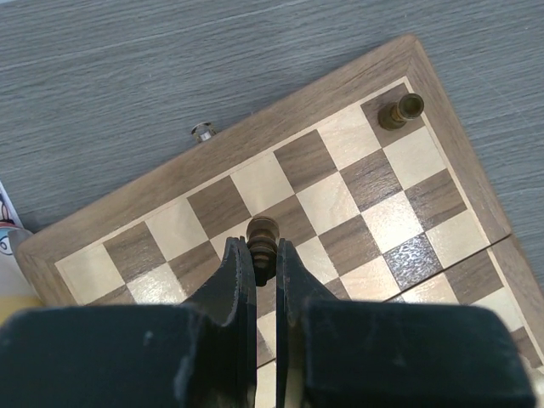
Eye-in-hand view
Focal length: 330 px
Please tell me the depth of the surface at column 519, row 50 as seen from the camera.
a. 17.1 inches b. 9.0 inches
b. 9.0 inches
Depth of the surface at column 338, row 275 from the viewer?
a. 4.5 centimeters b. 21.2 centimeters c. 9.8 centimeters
b. 21.2 centimeters
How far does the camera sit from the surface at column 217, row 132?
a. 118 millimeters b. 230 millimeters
b. 230 millimeters
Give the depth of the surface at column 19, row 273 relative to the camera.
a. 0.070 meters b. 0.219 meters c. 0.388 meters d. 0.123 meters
b. 0.219 meters
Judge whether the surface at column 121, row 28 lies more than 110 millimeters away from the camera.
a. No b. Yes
b. Yes
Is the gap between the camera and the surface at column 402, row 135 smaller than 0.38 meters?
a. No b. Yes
b. Yes
